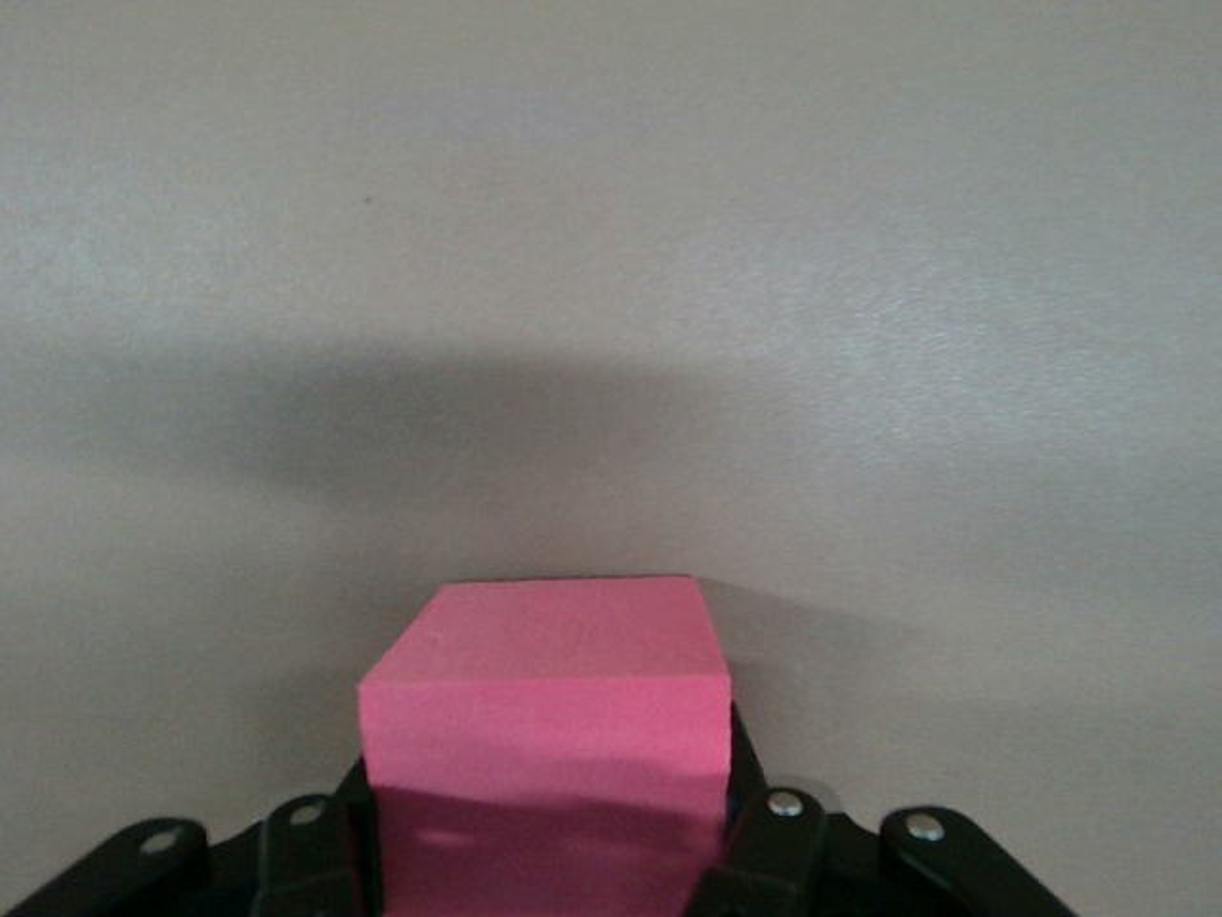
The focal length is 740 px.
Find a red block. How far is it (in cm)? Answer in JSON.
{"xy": [545, 721], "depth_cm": 11.9}
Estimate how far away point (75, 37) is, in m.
0.168
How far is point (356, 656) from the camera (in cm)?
18.0
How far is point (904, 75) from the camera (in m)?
0.158
